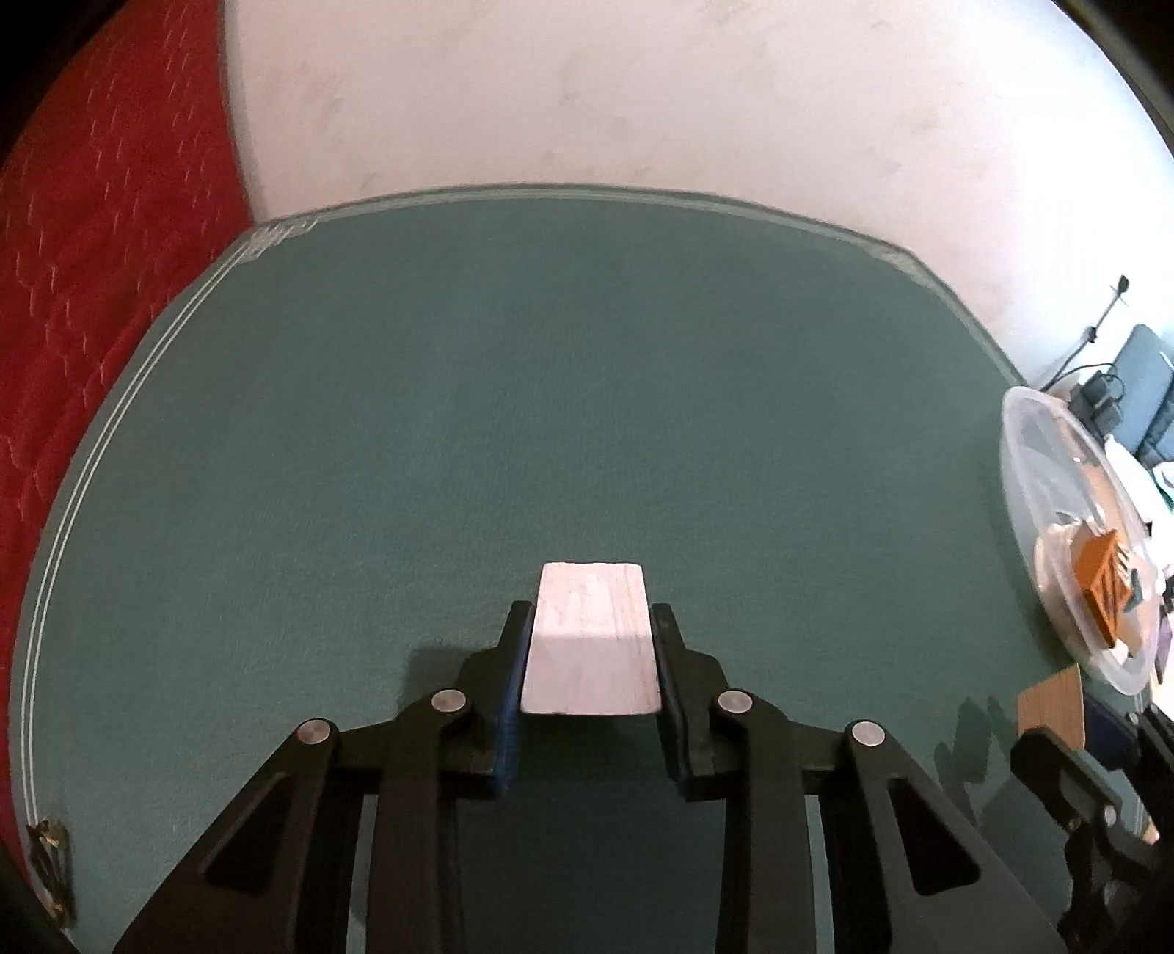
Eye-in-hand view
Prompt: How far should the jaws open to grab the pale wooden block near (593, 657), in millimeters?
Response: 28 mm

Prompt: I'd like the distance from the camera to the pale wooden block near (593, 657). I need it in millimeters.
Response: 97 mm

